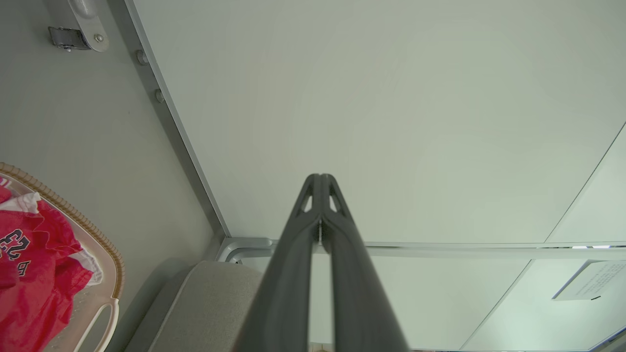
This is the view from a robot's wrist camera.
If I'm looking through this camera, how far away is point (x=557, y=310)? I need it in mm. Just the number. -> 904
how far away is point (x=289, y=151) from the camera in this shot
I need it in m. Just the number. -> 0.664
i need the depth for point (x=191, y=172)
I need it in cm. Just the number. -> 79.9
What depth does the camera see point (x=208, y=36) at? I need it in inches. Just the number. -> 20.2
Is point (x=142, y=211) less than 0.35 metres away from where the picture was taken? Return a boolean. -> False
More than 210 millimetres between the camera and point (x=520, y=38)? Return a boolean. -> True
